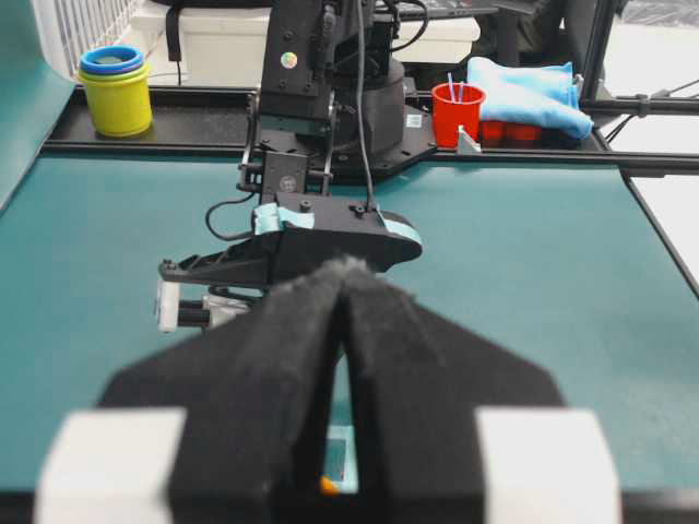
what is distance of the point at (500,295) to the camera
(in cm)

The camera is 63.4 cm from the point at (500,295).

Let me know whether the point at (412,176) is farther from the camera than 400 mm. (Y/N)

Y.

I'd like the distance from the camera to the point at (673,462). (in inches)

Maybe 19.2 in.

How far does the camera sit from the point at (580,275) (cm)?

66.0 cm from the camera.

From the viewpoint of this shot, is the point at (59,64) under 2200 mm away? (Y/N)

Y.

